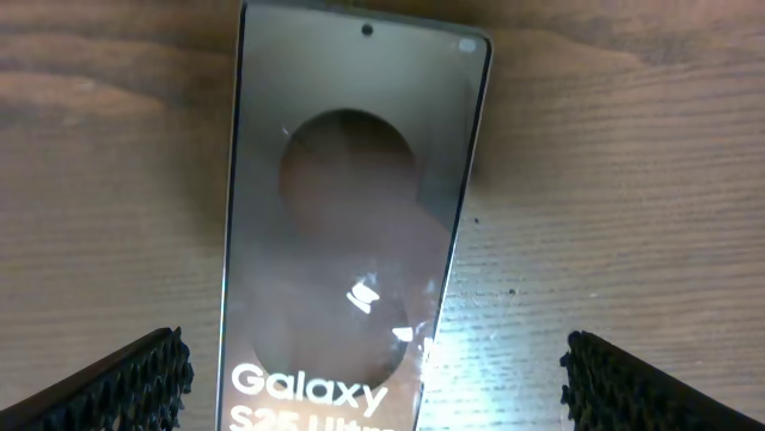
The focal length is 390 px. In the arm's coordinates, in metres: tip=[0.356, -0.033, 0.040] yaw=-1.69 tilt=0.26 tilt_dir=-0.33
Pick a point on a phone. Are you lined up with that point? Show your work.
Phone: at (362, 82)
Where the gripper would land: (376, 291)
Offset right in the picture ≈ -0.005 m
Offset up in the picture ≈ 0.068 m
Picture right, in the arm's axes = (cos(yaw), sin(yaw)) = (cos(-1.69), sin(-1.69)) = (-0.119, -0.993)
Picture up, in the arm's axes = (-sin(yaw), cos(yaw)) = (0.993, -0.119)
Move = offset right × picture right + offset up × picture up = -0.005 × (-0.119, -0.993) + 0.068 × (0.993, -0.119) = (0.068, -0.003) m
New position = tip + move = (0.356, -0.033) + (0.068, -0.003) = (0.424, -0.036) m
Length of the move = √(0.068² + (-0.003)²) = 0.068 m
Lined up (within 0.02 m)? 0.068 ≥ 0.02, so no
